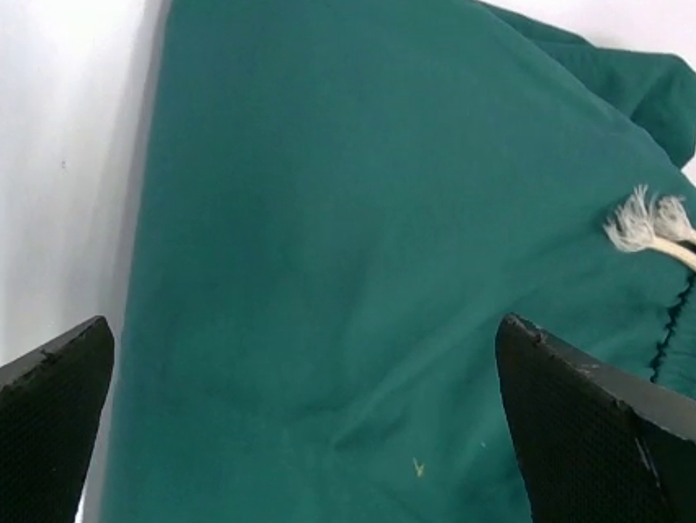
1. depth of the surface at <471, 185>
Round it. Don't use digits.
twenty-two centimetres
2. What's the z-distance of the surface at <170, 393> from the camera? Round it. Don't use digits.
nineteen centimetres
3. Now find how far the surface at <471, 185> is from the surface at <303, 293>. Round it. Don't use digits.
seven centimetres
